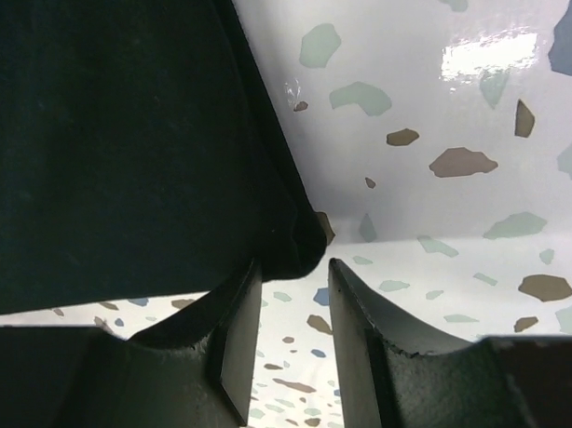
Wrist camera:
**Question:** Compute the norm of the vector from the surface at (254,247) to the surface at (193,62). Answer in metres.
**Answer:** 0.073

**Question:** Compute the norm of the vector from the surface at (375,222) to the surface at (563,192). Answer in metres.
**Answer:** 0.065

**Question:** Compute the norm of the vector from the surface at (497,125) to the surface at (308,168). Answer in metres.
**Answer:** 0.065

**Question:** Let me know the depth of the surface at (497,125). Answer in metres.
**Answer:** 0.113

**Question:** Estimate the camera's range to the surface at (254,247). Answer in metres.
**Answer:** 0.153

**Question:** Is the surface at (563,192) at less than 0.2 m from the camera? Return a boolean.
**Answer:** True

